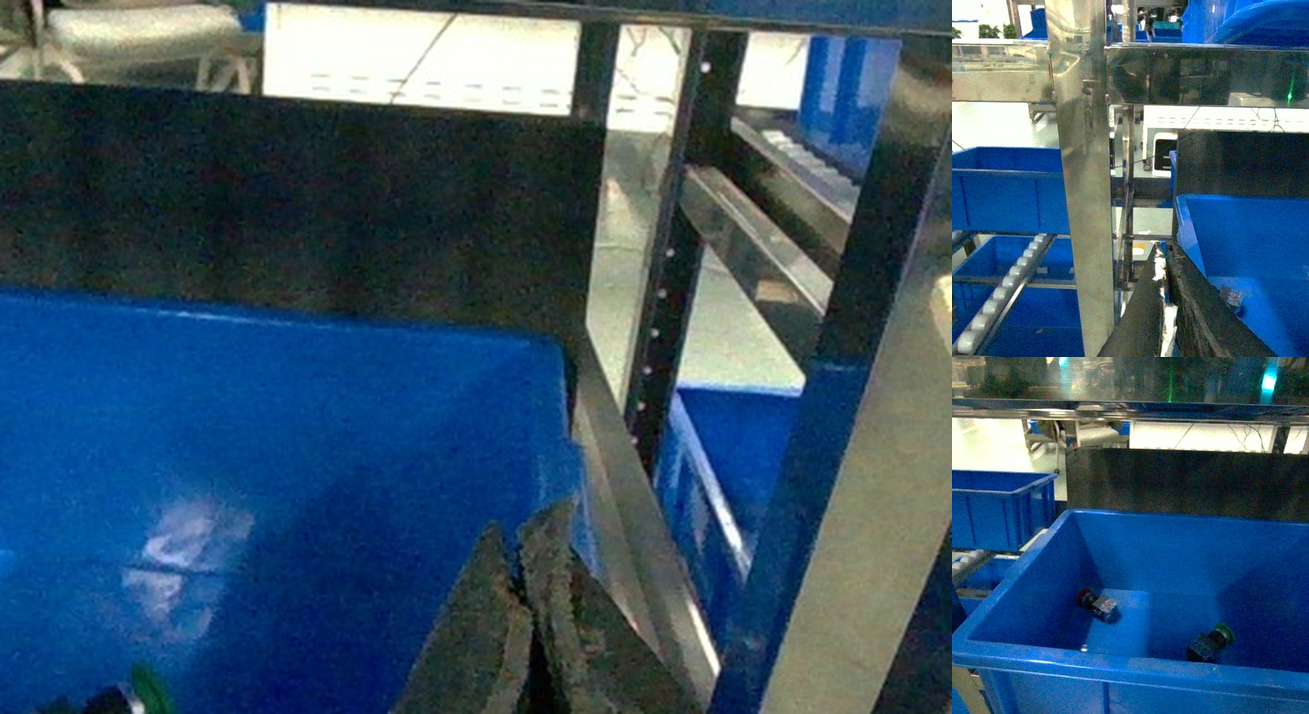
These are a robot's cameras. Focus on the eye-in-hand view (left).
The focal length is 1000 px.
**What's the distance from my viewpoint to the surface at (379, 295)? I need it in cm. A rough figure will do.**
54 cm

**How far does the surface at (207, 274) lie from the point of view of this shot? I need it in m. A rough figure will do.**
0.54 m

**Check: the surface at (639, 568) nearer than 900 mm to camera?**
yes

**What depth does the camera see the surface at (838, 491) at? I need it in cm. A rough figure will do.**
29 cm

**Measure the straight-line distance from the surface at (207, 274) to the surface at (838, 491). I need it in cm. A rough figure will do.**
36 cm

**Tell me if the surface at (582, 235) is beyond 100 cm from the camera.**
no

